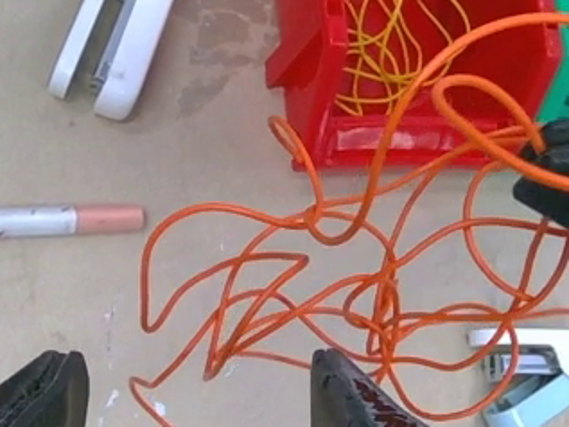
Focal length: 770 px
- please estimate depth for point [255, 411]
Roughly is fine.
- 36 centimeters
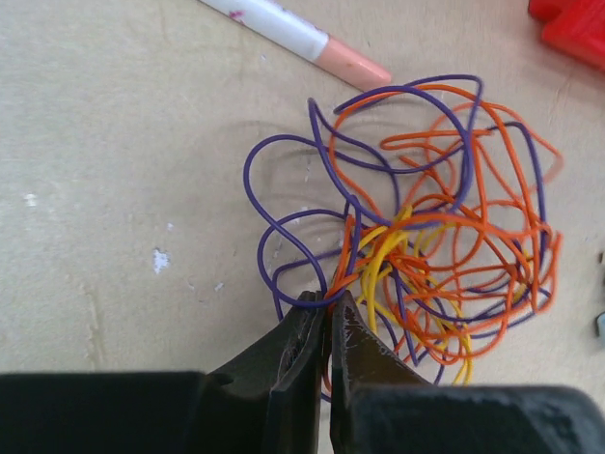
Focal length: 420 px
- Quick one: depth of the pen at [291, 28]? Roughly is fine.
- 15 centimeters
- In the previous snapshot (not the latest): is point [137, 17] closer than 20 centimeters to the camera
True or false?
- false
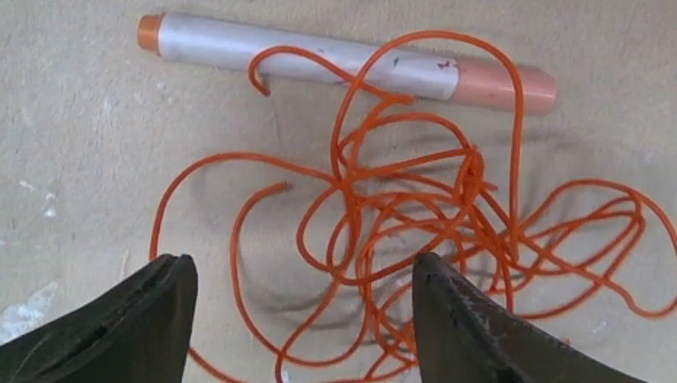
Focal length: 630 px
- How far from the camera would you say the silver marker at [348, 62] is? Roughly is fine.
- 18 centimeters
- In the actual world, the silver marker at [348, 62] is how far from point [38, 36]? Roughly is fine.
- 9 centimeters
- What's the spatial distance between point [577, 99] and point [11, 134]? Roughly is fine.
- 18 centimeters
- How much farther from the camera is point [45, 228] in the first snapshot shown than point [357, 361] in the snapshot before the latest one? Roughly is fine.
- 25 centimeters
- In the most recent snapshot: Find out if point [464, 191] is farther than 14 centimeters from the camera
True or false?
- true
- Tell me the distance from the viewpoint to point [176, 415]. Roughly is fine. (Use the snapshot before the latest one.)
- 3 centimeters
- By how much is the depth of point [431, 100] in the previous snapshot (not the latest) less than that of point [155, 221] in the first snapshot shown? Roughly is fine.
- 19 centimeters
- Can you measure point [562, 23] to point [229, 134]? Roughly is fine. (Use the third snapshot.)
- 11 centimeters
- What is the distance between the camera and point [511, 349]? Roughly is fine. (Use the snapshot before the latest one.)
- 21 centimeters
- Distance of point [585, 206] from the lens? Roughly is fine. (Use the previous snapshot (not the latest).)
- 22 centimeters
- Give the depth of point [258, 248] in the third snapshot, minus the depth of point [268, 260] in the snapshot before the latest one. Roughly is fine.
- 3 centimeters
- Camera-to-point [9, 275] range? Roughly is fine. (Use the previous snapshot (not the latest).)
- 14 centimeters
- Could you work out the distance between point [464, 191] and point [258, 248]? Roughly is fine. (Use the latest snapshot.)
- 7 centimeters
